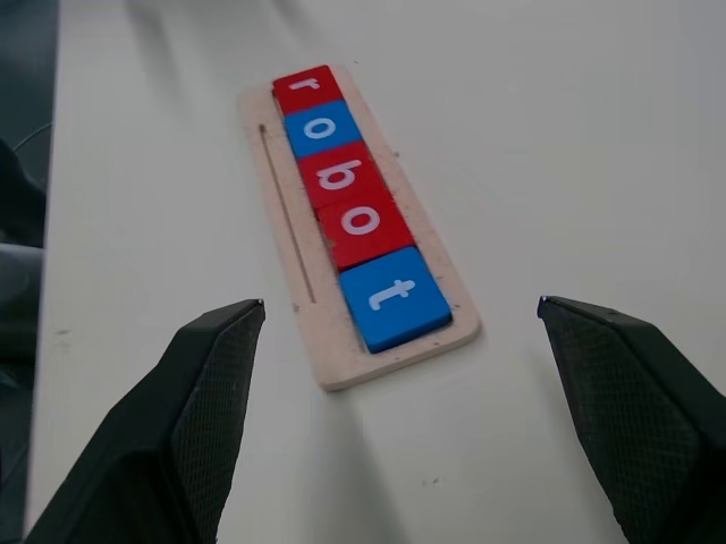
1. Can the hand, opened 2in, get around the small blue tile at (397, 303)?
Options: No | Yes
Yes
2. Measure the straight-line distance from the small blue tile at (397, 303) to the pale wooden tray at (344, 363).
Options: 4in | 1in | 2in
1in
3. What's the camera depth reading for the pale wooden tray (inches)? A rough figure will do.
6in
